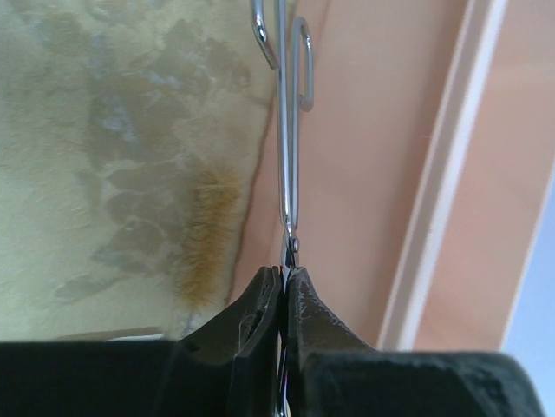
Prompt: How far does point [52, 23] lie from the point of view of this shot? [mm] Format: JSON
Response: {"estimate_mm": 169}

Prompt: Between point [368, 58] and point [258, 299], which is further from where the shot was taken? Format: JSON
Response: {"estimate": "point [368, 58]"}

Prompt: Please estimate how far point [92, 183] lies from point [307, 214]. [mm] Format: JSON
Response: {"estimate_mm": 112}

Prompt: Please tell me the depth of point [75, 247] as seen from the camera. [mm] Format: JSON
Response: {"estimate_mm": 196}

